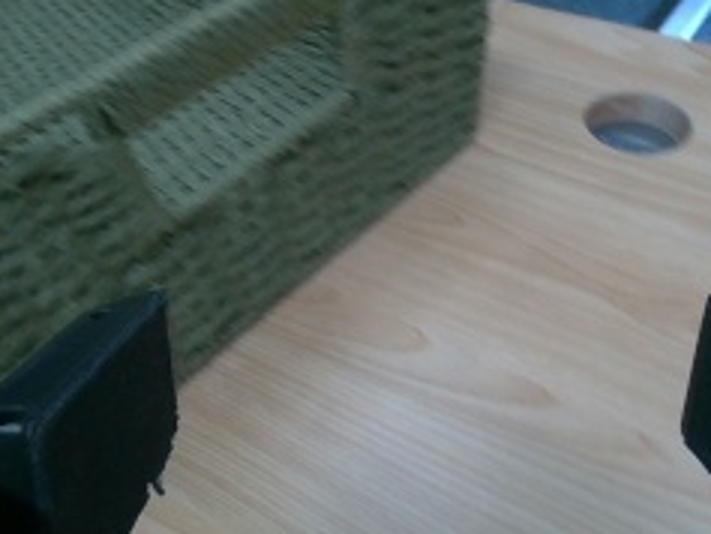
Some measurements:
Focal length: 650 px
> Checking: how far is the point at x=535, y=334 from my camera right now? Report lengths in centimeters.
23.6 cm
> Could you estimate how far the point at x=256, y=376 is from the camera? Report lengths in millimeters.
237 mm
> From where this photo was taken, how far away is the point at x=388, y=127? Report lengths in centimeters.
25.6 cm
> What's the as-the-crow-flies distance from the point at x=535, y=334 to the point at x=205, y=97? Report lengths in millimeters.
221 mm
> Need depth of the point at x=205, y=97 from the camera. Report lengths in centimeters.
35.6 cm
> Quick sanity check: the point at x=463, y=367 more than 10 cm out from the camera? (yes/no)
yes
